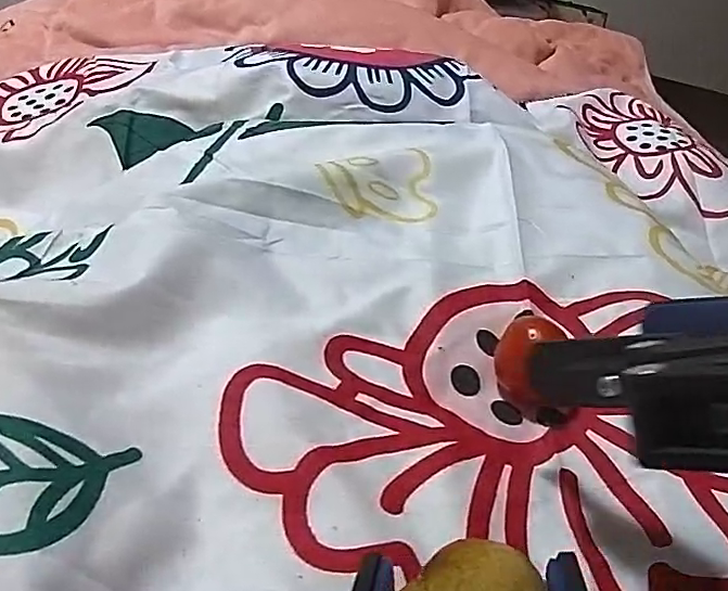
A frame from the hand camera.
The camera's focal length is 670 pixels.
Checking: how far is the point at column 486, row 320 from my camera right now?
Approximately 253 mm.
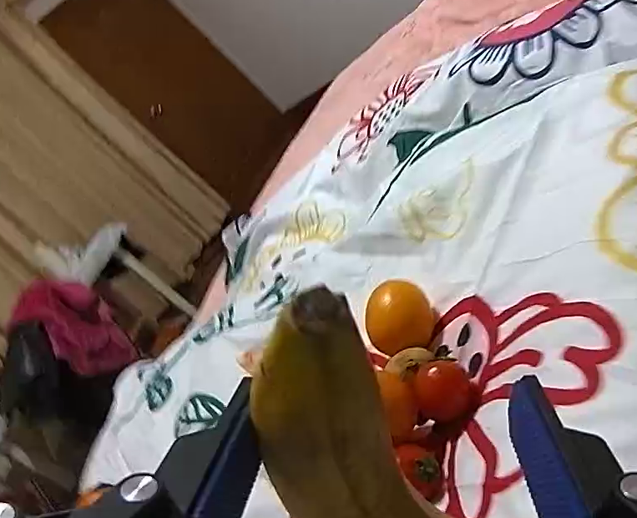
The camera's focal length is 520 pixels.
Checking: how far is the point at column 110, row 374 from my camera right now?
Approximately 1636 mm.
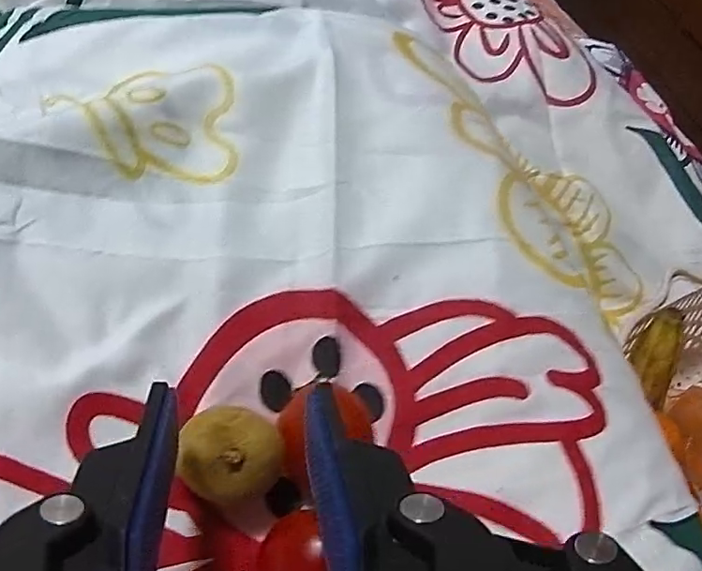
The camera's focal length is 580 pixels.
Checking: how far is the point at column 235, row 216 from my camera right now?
Approximately 191 mm.
